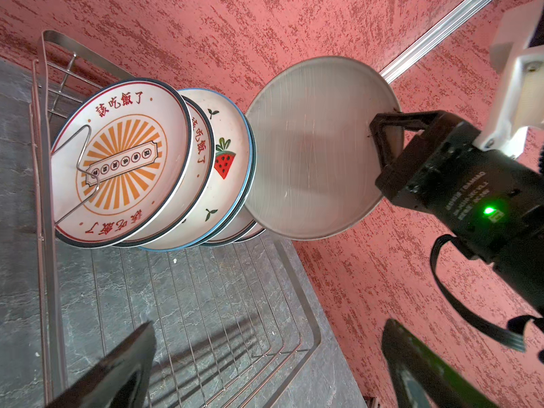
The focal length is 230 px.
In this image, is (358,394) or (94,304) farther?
(358,394)

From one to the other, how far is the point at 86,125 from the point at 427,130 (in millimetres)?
340

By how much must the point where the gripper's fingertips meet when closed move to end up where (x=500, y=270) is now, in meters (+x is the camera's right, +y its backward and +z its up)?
(0.136, -0.041, 0.013)

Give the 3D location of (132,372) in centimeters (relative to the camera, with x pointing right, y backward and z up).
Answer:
(-4.9, -7.9, -5.5)

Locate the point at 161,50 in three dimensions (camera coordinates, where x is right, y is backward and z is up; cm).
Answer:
(-19.2, -39.1, 24.8)

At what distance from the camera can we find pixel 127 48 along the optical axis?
1.203ft

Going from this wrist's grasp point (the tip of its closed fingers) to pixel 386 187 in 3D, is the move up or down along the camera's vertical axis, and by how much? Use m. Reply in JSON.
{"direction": "up", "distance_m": 0.062}

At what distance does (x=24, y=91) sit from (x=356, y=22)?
61.1 cm

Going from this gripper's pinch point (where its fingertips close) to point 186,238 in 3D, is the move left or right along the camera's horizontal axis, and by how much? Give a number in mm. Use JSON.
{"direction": "left", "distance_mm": 95}

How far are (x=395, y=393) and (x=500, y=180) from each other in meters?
0.132

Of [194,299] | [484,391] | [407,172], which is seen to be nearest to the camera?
[407,172]

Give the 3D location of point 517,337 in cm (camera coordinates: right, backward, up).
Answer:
(14.7, -13.9, -7.5)

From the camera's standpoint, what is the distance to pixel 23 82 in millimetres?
302

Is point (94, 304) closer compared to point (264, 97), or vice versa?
point (94, 304)

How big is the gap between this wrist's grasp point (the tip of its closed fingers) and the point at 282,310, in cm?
44.5

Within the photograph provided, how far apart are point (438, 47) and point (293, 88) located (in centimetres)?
65.7

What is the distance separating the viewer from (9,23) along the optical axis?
292 millimetres

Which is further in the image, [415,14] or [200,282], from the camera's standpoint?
[415,14]

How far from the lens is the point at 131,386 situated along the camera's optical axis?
81 millimetres

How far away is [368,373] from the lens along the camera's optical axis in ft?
2.169

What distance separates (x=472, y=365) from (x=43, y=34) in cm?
93.6

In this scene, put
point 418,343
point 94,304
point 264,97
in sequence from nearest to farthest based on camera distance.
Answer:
point 418,343, point 94,304, point 264,97

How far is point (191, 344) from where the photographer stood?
0.991 ft

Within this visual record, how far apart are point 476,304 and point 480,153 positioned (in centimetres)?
60.1

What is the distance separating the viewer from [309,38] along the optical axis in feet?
1.620

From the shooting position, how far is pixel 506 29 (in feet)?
0.498

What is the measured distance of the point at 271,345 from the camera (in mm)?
417
